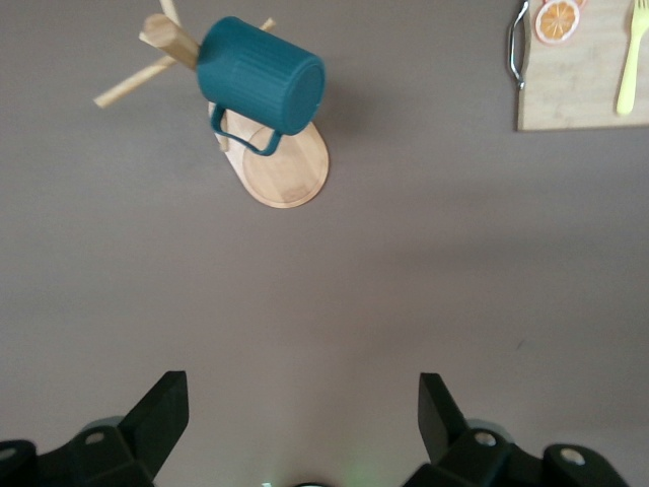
point (x=438, y=393) z distance from camera (cm) = 13.2
camera-to-point (x=329, y=439) distance (cm) = 70.4
point (x=403, y=292) range from camera (cm) = 64.5
